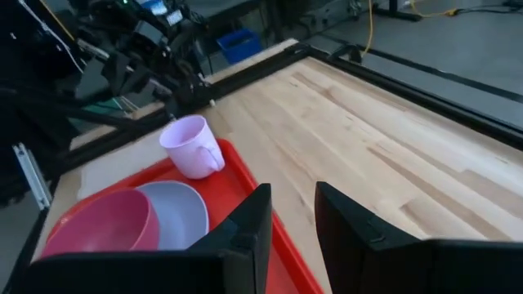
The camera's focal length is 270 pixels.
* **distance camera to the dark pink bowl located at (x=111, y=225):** 39 cm
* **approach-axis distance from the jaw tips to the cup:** 30 cm
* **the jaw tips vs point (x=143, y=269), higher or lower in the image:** higher
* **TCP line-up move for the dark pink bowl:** left: 24 cm, down: 19 cm
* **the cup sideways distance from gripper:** left: 14 cm
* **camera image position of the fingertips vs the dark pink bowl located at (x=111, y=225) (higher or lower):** higher
